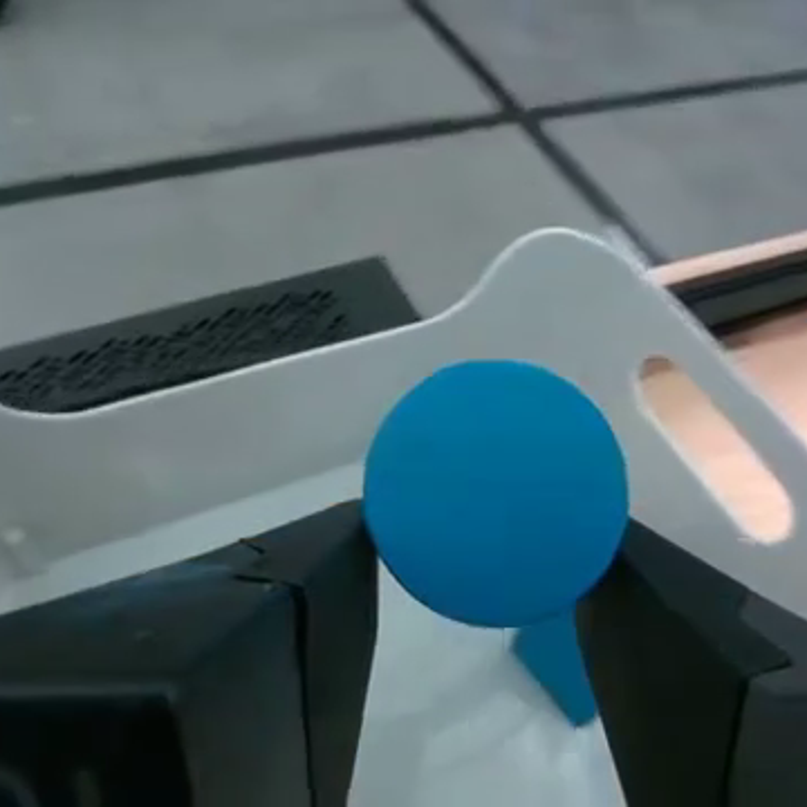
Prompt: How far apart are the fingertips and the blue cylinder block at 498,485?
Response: 2.9 cm

